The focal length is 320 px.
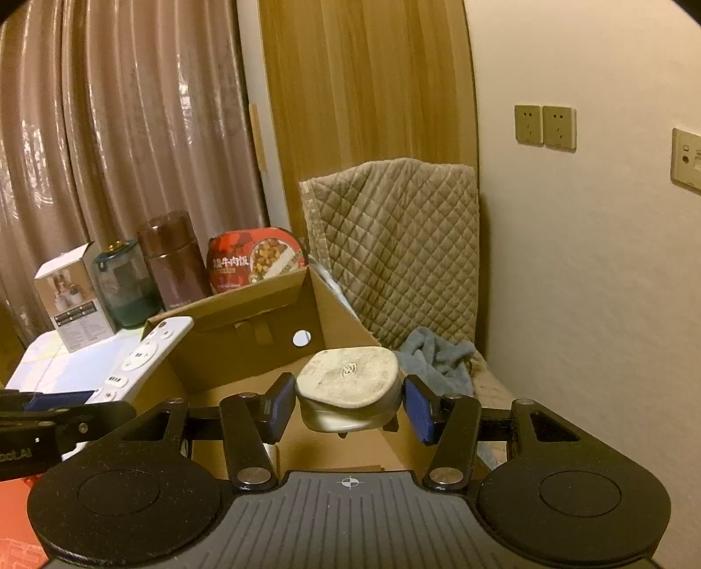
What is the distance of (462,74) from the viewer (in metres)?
0.620

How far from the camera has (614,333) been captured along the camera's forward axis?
1.602 ft

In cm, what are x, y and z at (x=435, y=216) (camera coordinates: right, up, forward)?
(19.6, 19.4, 70.0)

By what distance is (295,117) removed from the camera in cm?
57.5

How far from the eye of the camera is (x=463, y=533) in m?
0.041

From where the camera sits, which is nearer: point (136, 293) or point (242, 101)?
point (136, 293)

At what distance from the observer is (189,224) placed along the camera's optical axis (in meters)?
0.534

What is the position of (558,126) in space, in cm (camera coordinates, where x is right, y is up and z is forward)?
(41.0, 34.5, 47.4)

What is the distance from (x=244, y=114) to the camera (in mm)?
1164

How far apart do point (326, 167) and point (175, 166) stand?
0.947m

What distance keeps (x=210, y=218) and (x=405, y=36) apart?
3.574ft

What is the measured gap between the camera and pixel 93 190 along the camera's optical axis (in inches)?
41.30

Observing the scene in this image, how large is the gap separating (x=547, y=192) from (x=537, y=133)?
0.129 m

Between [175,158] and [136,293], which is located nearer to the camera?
[136,293]

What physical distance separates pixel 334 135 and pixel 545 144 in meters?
0.441

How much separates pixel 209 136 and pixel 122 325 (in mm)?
998

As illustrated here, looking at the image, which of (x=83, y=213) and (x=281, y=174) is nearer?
(x=281, y=174)

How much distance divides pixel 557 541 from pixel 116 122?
1.665 m

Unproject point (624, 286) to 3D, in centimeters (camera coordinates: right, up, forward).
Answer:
(50.9, 3.1, 44.6)

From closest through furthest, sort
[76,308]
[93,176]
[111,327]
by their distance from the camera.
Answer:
[76,308] < [111,327] < [93,176]

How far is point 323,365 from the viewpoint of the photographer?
145 mm

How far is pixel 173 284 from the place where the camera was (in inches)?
21.06

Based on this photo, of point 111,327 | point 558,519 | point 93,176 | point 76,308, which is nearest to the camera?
point 558,519
